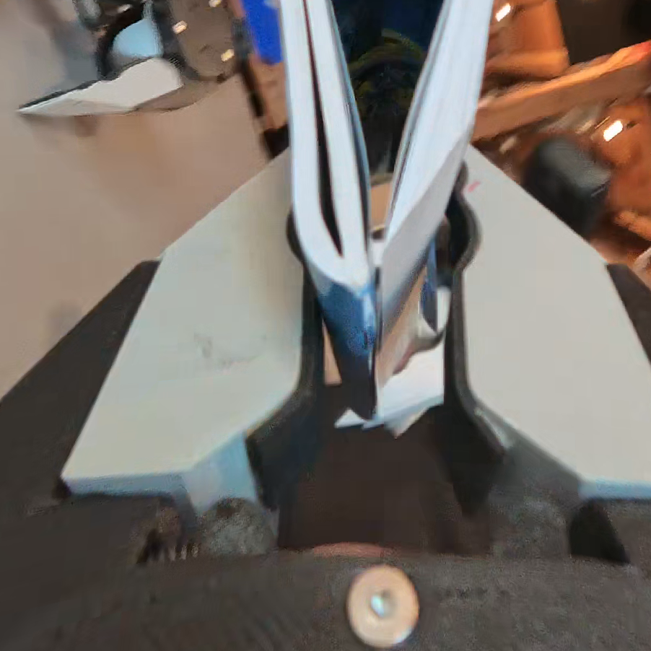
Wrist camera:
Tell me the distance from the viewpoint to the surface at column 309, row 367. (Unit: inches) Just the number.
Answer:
3.1
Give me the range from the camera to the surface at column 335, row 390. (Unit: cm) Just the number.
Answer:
36.8
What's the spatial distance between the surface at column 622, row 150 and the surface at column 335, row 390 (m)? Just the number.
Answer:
5.010
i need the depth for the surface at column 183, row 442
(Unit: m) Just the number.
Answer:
0.074
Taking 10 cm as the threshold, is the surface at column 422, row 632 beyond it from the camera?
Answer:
no
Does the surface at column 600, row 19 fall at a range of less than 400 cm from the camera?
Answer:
yes
